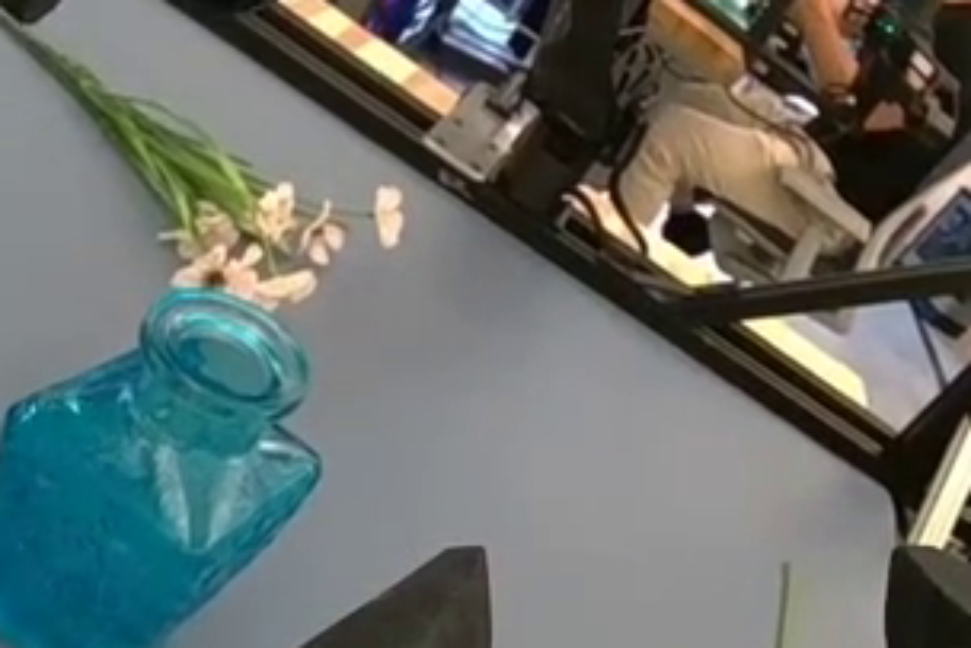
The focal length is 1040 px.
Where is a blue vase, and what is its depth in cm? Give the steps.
Location: (154, 474)
Edge pixels: (53, 388), (228, 578)
Apparent size = √((228 − 53)² + (578 − 388)²) = 258 px
Physical size ≈ 6.8 cm
Depth = focal length × physical size / apparent size = 1040 × 6.8 / 258 = 27.4 cm
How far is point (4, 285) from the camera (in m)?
0.428
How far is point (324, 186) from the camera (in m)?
0.650
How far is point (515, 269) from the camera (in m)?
0.727
